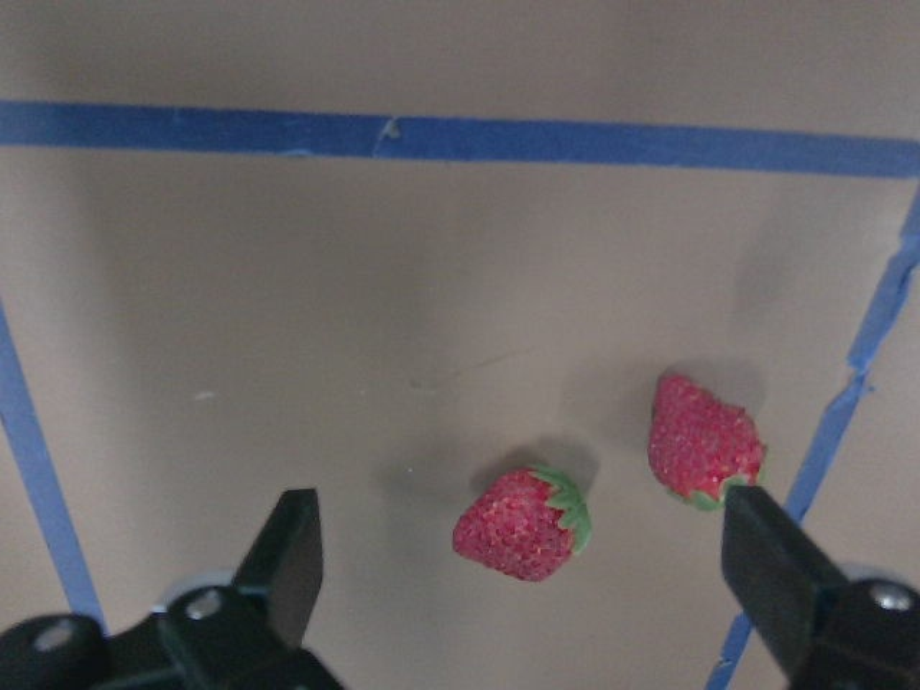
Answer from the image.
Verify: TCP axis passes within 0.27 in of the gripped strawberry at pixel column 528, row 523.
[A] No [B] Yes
[A]
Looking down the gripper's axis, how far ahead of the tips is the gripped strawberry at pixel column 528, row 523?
0.9 in.
